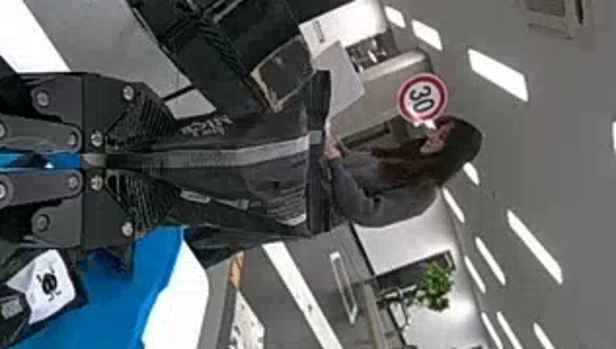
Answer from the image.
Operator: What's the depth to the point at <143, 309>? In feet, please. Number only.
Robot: 1.6
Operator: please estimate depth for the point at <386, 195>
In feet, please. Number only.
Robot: 5.8
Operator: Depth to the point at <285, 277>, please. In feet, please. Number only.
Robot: 12.7
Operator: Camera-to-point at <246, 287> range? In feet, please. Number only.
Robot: 9.7
